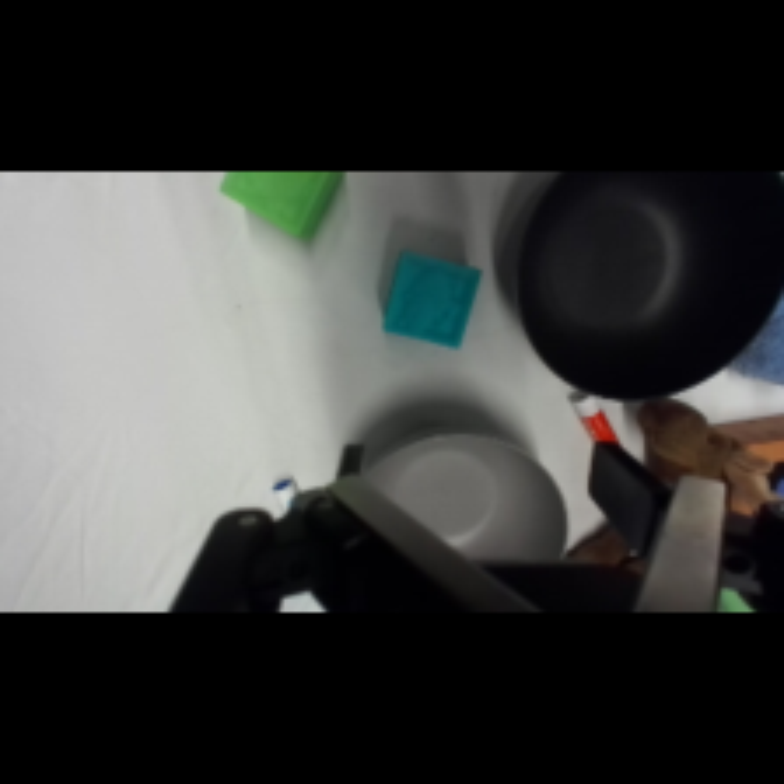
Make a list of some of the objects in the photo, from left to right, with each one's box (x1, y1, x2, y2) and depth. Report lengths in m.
- green block: [220, 172, 343, 238], 0.271 m
- white marker: [273, 476, 301, 514], 0.368 m
- gray bowl: [364, 434, 567, 564], 0.379 m
- teal cube: [385, 252, 483, 350], 0.289 m
- black bowl: [518, 172, 784, 399], 0.331 m
- red and white tube: [570, 392, 620, 444], 0.348 m
- brown plush toy: [637, 399, 777, 514], 0.311 m

